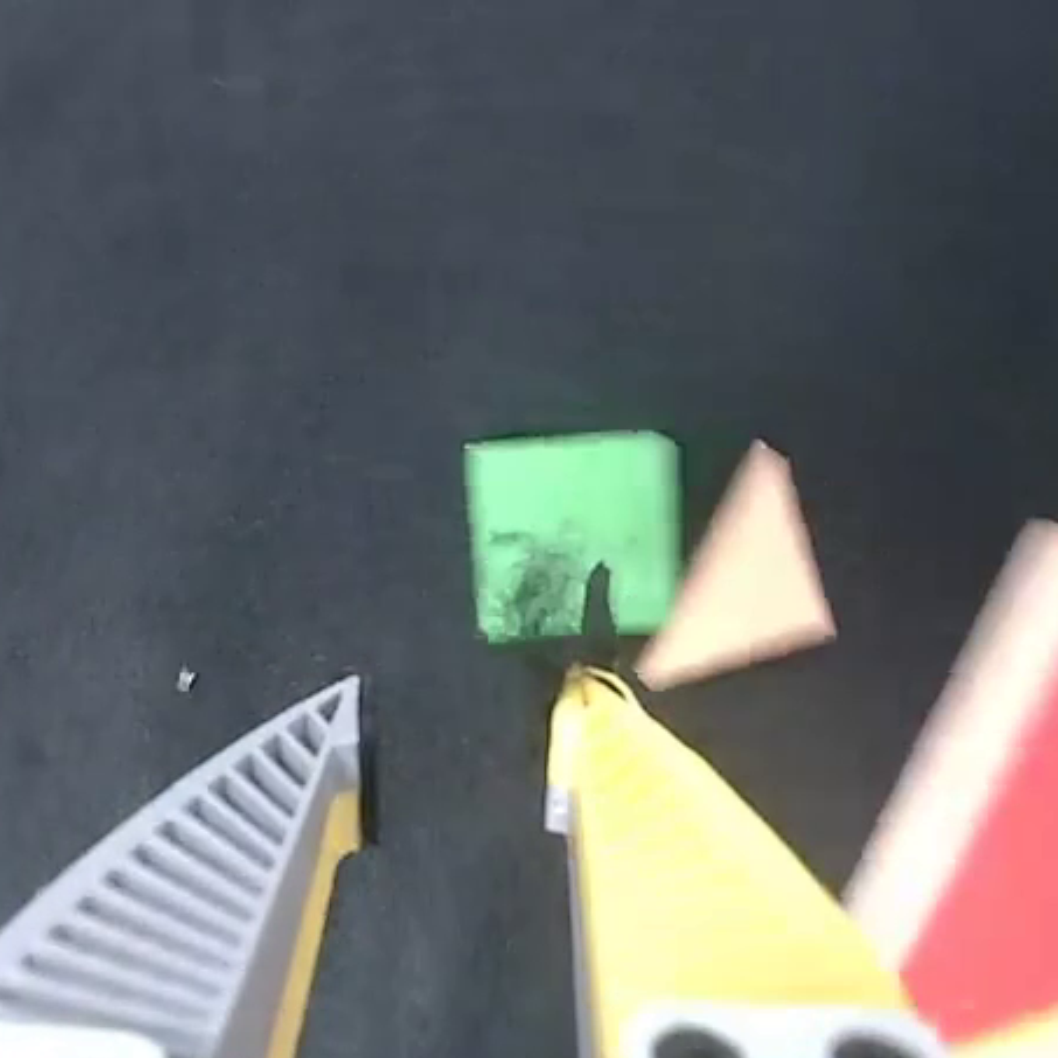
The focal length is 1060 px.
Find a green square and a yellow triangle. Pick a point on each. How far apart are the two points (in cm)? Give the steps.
Green square: pixel (561, 507), depth ≈ 18.7 cm
Yellow triangle: pixel (755, 606), depth ≈ 18.8 cm
Difference across the image ≈ 3.8 cm
Depth difference = 18.8 - 18.7 = 0.1 cm
Straight-line distance = sqrt(difference across the image^2 + depth difference^2) = sqrt(3.8^2 + 0.1^2) = 3.8 cm
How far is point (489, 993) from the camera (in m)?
0.204
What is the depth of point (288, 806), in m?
0.109
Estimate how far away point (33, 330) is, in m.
0.199
